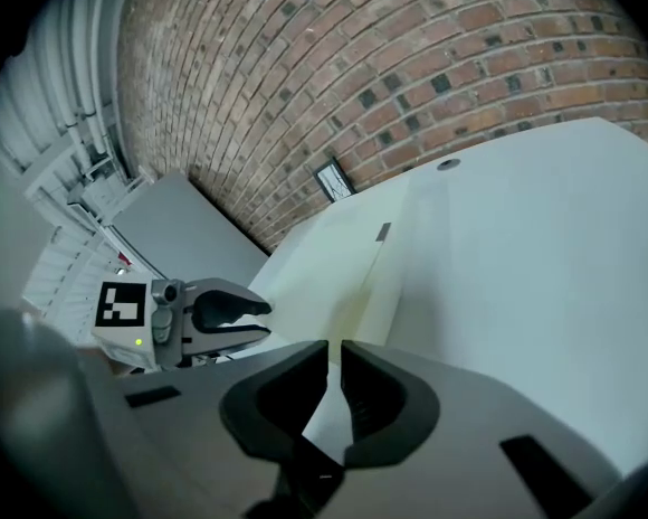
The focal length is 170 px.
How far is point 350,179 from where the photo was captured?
1.804 feet

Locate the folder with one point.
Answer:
[336, 269]

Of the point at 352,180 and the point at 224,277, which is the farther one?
the point at 224,277

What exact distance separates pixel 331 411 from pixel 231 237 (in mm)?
1072

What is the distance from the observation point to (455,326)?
0.131 meters

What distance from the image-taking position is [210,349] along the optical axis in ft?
0.491

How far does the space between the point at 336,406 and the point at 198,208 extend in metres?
1.150

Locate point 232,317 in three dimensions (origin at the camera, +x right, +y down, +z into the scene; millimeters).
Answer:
(-134, 84, 226)

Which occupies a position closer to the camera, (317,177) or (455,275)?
(455,275)

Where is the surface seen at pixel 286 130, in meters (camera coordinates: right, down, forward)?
(-0.132, -0.437, 0.490)

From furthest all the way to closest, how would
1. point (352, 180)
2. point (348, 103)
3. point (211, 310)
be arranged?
point (352, 180) > point (348, 103) > point (211, 310)

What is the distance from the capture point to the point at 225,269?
934mm

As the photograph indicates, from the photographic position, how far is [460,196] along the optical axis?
0.229 metres

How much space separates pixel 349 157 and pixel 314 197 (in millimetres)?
234

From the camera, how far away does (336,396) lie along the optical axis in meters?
0.161

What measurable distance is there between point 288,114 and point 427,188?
0.478m

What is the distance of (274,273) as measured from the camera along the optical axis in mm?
591

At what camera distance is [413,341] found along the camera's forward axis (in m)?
0.150
